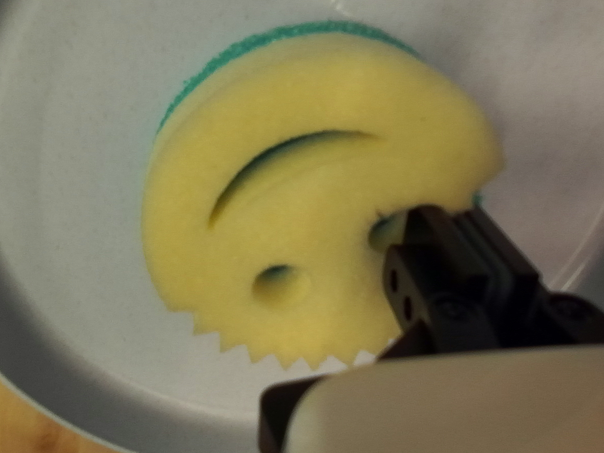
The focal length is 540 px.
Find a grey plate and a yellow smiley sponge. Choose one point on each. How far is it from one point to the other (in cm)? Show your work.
Grey plate: pixel (41, 66), depth ≈ 15.7 cm
Yellow smiley sponge: pixel (322, 134), depth ≈ 14.1 cm
Gap across the image ≈ 8.2 cm
Depth gap = 15.7 - 14.1 = 1.6 cm
Straight-line distance = √(gap across the image² + depth gap²) = √(8.2² + 1.6²) = 8.4 cm
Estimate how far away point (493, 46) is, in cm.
16.3
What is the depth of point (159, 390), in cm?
22.8
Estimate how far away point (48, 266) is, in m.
0.193
